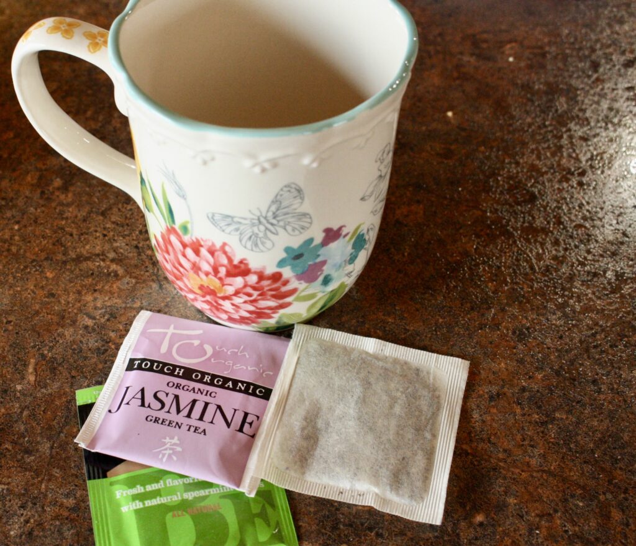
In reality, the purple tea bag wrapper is 0.063 metres wide.
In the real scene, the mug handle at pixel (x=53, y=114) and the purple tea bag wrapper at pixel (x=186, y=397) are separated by 0.108 metres, point to point.
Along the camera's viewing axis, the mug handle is 0.324 metres out.
